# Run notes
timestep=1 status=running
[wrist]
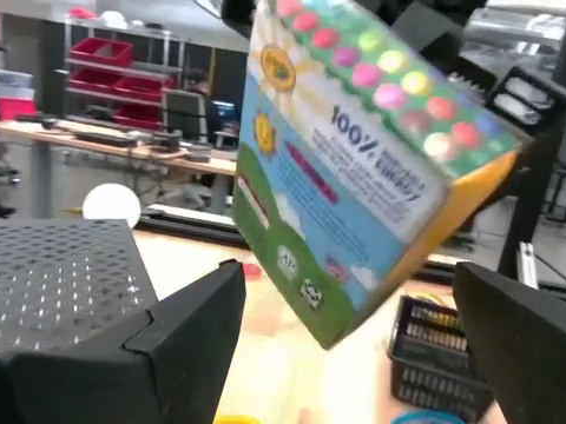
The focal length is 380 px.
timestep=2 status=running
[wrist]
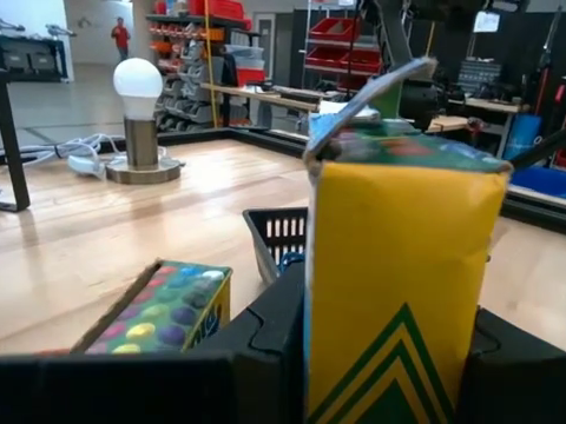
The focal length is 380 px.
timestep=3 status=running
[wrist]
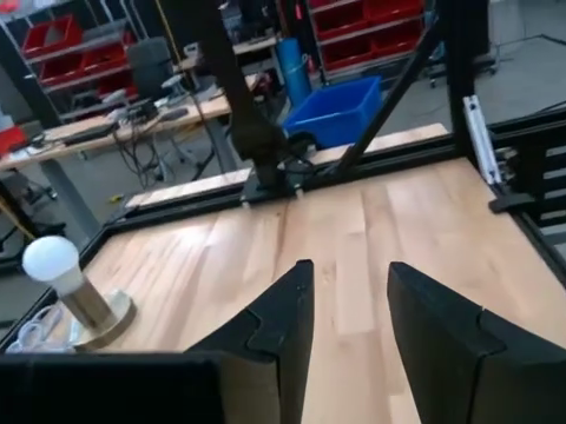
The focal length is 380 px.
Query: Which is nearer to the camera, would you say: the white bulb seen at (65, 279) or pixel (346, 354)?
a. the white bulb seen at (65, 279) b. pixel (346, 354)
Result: b. pixel (346, 354)
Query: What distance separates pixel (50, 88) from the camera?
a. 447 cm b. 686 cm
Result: a. 447 cm
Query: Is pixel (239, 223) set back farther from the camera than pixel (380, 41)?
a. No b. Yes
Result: a. No
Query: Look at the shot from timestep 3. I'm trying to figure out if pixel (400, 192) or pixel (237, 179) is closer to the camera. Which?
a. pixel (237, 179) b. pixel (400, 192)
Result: b. pixel (400, 192)
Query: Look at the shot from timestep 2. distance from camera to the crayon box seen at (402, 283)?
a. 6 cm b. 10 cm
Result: a. 6 cm
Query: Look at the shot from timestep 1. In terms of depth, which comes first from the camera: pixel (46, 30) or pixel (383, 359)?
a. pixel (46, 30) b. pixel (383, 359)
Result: b. pixel (383, 359)
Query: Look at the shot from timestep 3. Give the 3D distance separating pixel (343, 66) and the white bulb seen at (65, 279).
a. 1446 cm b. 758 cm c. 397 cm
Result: c. 397 cm
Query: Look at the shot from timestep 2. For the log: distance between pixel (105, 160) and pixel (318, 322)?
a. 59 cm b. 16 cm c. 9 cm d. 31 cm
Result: a. 59 cm
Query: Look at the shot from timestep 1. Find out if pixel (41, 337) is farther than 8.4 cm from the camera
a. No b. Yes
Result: b. Yes
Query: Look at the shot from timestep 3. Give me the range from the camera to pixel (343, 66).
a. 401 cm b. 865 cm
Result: a. 401 cm
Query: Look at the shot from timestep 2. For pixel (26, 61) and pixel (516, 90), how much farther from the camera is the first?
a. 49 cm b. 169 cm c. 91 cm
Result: b. 169 cm
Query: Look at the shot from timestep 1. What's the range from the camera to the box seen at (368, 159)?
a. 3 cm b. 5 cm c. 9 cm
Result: c. 9 cm
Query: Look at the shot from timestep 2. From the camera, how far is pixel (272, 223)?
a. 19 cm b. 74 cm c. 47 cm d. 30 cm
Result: d. 30 cm
